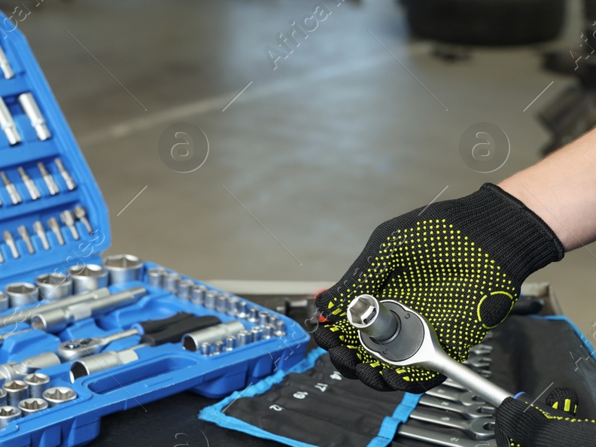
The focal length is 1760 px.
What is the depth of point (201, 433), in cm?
139.1
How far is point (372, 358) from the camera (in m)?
1.351
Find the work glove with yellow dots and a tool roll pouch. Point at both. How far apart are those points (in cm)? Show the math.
Work glove with yellow dots: pixel (439, 280), depth ≈ 138.6 cm
Tool roll pouch: pixel (378, 417), depth ≈ 142.5 cm
Difference across the image ≈ 12.1 cm
Depth difference = 142.5 − 138.6 = 3.9 cm
Total distance = √(difference across the image² + depth difference²) = √(12.1² + 3.9²) = 12.7 cm
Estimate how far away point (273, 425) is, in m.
1.390
